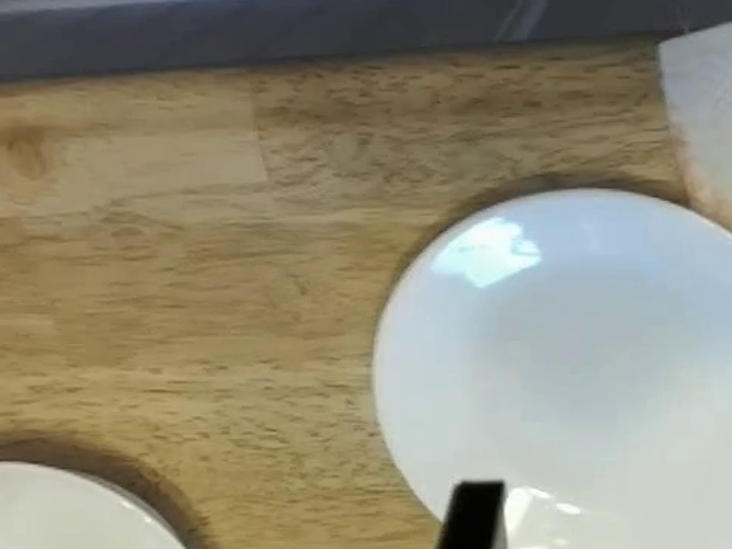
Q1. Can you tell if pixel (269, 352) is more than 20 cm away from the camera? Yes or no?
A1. yes

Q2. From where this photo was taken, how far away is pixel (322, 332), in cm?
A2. around 44.1 cm

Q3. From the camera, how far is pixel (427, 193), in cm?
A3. around 40.8 cm

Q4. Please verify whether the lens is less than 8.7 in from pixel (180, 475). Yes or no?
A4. no

